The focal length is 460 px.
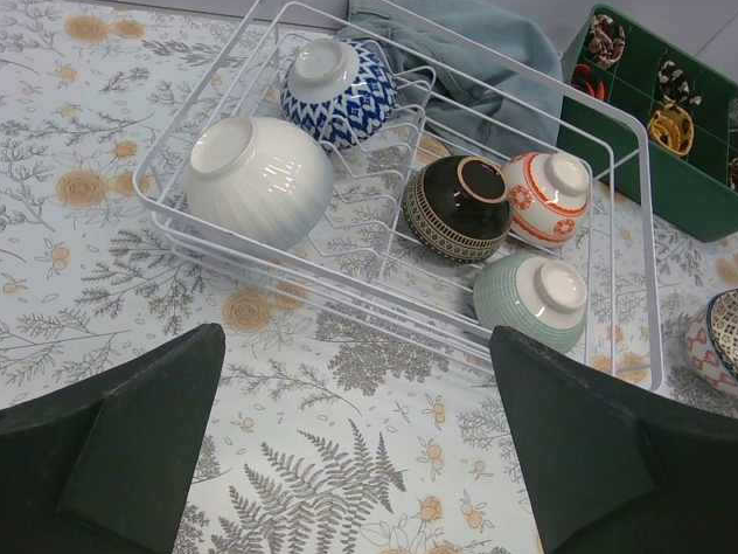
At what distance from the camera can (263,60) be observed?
0.525 meters

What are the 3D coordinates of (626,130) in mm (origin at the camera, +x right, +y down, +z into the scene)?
(295, -168, 526)

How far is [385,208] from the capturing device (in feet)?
1.580

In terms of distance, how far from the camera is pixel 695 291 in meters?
0.566

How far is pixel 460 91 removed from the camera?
0.536 metres

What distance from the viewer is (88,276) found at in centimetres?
36.4

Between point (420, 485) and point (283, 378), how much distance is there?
0.142 m

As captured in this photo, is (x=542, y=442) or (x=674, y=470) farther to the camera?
(x=542, y=442)

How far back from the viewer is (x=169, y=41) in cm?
49.7

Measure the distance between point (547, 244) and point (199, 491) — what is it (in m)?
0.402

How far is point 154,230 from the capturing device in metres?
0.397

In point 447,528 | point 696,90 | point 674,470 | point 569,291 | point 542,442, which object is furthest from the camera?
point 696,90

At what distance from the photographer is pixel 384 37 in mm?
474

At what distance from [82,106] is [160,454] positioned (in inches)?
17.60

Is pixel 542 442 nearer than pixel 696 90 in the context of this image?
Yes

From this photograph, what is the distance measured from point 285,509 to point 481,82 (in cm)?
44.5

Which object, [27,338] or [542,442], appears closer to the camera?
[542,442]

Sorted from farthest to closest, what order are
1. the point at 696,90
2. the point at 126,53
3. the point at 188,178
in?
1. the point at 696,90
2. the point at 126,53
3. the point at 188,178

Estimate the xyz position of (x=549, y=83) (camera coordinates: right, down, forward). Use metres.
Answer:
(0.184, -0.197, 0.469)

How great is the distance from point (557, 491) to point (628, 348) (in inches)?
18.14

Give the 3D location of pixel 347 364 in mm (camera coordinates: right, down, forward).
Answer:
(-19, 75, 396)

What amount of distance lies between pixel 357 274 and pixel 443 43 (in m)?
0.270

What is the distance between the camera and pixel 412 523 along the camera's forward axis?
0.355 m
